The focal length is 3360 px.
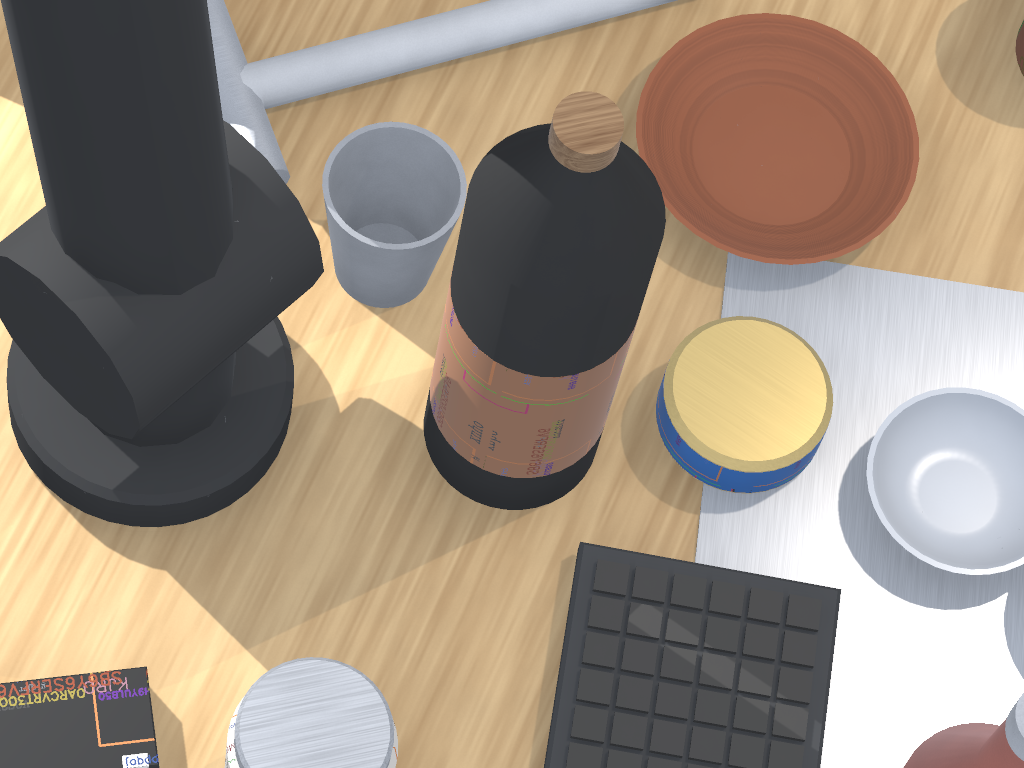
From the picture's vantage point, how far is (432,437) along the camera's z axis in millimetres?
1648

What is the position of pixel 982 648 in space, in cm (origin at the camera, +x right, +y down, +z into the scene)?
(23.1, 13.0, 165.1)

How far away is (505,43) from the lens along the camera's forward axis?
1756mm

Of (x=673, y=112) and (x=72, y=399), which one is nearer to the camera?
(x=72, y=399)

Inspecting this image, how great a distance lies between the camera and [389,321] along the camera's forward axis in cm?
169.5

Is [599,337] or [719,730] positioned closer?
[599,337]

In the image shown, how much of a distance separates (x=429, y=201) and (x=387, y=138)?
0.046m

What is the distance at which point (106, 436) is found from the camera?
1.614 metres

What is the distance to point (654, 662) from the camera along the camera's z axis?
5.288 feet

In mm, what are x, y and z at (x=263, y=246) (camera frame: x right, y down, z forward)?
(-111, -62, 1505)

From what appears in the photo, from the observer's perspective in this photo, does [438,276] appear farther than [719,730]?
Yes

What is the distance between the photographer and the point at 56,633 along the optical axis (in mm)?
1607

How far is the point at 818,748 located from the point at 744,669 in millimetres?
52

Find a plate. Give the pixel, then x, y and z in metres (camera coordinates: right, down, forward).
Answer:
[778,138], at (0.139, -0.128, 1.757)

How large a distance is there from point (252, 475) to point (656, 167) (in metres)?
0.270

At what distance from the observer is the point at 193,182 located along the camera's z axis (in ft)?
4.677

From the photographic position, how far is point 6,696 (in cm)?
156.5

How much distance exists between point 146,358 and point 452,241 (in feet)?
0.910

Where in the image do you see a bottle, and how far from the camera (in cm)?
(542, 306), 145.6 cm
